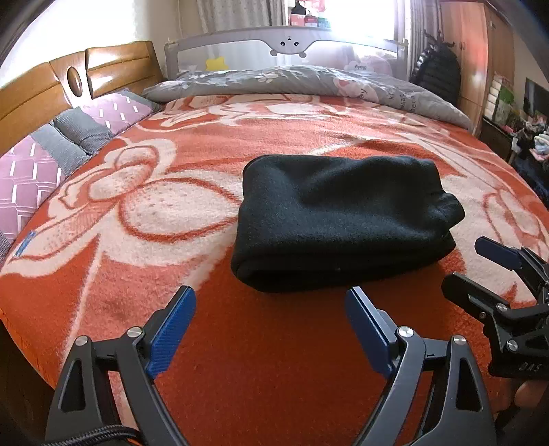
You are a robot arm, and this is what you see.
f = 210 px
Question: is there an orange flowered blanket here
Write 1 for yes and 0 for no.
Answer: 1

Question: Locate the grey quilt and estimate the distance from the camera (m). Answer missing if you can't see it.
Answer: (308, 82), 0.789 m

